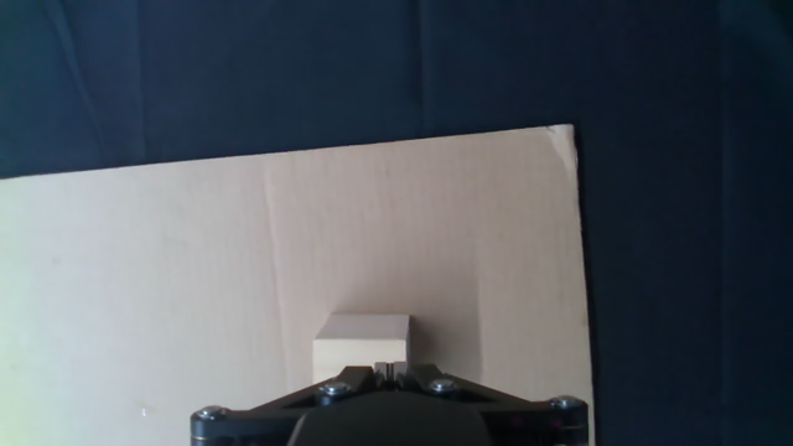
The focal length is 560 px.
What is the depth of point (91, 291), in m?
0.427
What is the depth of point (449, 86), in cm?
40.3
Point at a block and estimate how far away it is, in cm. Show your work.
Position in the image: (362, 340)
Edge pixels: (314, 348), (408, 348)
Apparent size = 408 - 314 = 94 px
Actual size ≈ 6.0 cm
Distance = focal length * actual size / apparent size = 560 * 6.0 / 94 = 35.7 cm
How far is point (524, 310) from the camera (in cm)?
41.0
